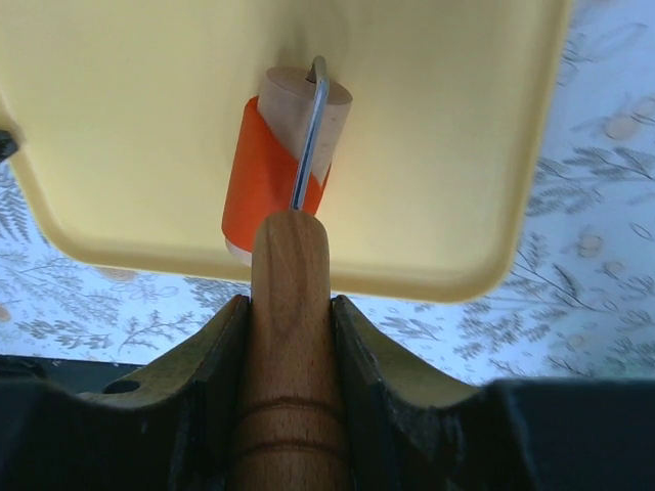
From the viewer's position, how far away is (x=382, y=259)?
26.6 centimetres

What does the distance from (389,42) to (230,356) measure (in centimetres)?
16.5

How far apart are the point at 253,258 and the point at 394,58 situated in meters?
0.117

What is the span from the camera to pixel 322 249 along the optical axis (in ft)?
0.506

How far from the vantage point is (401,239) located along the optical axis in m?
0.256

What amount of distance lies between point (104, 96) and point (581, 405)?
272 millimetres

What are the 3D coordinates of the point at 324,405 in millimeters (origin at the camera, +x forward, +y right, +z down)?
(104, -1, 38)

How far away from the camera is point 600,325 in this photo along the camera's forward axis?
0.263 meters

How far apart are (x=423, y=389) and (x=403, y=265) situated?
19.5cm

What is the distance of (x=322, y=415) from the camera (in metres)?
0.102

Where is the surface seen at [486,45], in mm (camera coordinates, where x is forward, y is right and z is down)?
(194, 67, -85)

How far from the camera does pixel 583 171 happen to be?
0.217 metres

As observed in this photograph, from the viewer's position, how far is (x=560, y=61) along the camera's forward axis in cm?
19.3

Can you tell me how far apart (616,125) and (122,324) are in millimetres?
360

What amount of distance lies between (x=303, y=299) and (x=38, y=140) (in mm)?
243

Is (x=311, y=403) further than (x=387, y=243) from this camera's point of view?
No

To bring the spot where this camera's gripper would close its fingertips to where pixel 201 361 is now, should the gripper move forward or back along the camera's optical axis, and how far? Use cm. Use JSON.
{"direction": "back", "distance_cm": 6.2}

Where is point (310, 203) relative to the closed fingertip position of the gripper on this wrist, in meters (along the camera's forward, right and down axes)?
(0.060, 0.004, -0.040)

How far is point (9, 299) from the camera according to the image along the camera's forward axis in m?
0.378

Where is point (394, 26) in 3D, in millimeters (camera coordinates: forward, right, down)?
(196, 29, -96)

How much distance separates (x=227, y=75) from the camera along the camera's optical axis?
222 mm

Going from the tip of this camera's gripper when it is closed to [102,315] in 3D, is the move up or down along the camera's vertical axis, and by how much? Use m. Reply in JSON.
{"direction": "down", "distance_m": 0.040}

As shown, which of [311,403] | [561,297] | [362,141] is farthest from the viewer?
[561,297]

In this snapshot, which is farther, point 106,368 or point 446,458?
point 106,368

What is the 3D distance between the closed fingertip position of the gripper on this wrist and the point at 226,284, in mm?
170

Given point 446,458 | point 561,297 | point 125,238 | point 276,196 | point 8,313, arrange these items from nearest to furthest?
point 446,458 < point 276,196 < point 561,297 < point 125,238 < point 8,313

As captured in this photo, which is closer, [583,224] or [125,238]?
[583,224]
